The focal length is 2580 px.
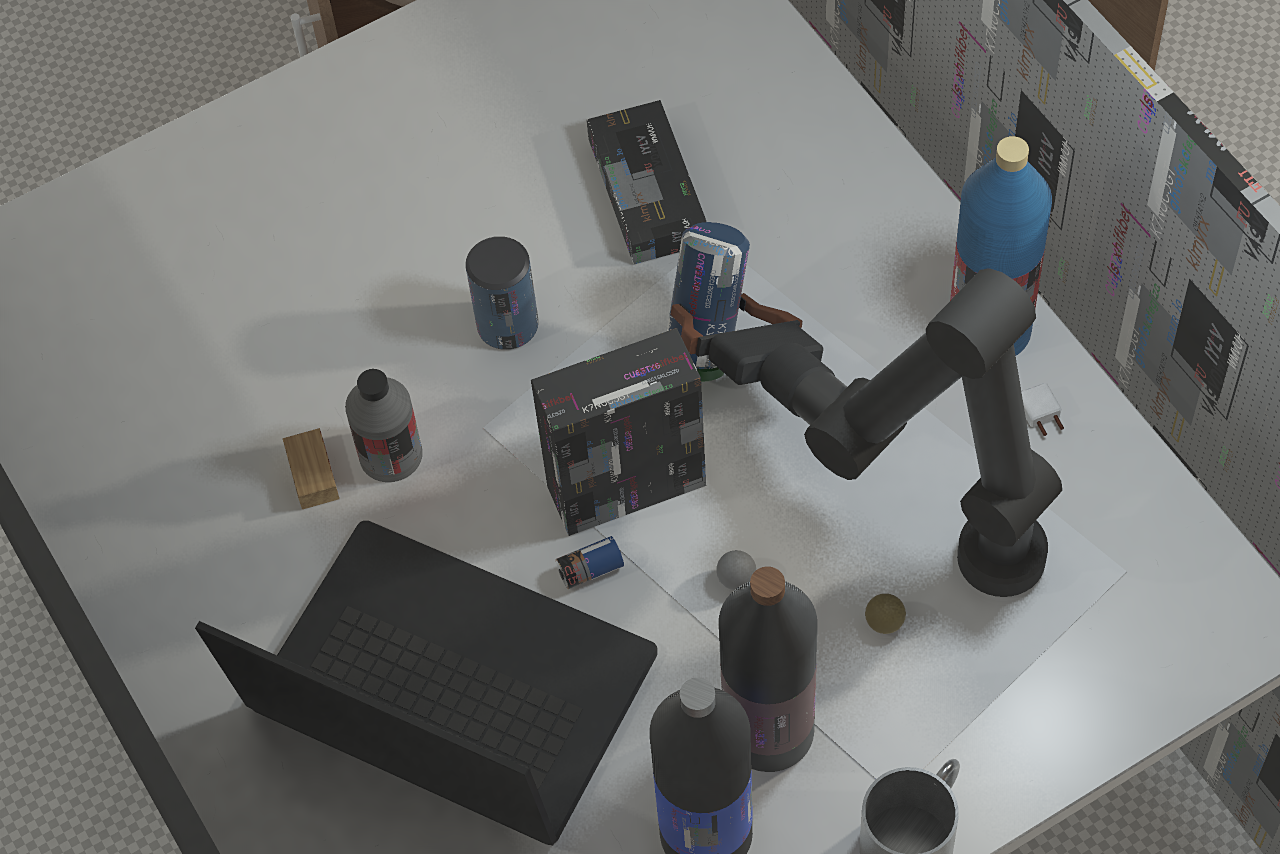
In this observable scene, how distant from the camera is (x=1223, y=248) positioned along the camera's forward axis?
248.4 centimetres

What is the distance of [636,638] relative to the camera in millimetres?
2533

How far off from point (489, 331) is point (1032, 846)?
3.298ft

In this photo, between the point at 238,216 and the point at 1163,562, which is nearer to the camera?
the point at 1163,562

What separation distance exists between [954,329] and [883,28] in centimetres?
80.7

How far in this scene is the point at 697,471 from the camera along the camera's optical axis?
259.7 centimetres

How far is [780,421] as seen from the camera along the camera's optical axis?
266.4 centimetres

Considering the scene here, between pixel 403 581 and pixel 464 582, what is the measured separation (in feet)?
0.20

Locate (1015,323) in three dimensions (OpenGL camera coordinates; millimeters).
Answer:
(328, 90, -2249)

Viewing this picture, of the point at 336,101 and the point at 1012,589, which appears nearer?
the point at 1012,589

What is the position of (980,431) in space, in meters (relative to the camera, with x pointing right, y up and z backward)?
(0.311, -0.004, -2.354)

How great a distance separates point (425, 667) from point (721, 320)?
460mm

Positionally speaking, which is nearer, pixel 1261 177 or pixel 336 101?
pixel 336 101

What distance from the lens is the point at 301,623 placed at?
255.8 centimetres

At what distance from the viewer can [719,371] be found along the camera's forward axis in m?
2.65

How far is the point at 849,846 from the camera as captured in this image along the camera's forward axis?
2425mm

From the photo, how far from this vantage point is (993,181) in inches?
97.23
